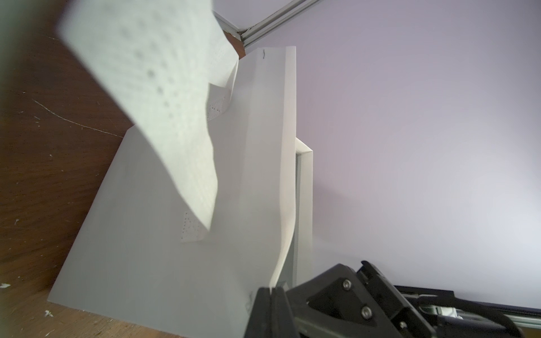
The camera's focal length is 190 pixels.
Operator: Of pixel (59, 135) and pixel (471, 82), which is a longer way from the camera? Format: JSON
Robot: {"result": "pixel (471, 82)"}
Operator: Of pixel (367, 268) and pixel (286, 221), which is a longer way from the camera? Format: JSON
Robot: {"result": "pixel (367, 268)"}
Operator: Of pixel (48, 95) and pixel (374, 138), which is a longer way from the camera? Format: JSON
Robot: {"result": "pixel (374, 138)"}
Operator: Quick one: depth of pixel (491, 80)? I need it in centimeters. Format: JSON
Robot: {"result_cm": 43.8}
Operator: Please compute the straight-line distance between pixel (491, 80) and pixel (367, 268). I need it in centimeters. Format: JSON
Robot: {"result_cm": 58.5}
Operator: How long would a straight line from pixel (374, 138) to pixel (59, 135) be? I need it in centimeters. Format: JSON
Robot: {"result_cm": 65.4}
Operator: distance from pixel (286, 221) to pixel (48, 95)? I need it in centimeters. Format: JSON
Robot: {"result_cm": 34.9}
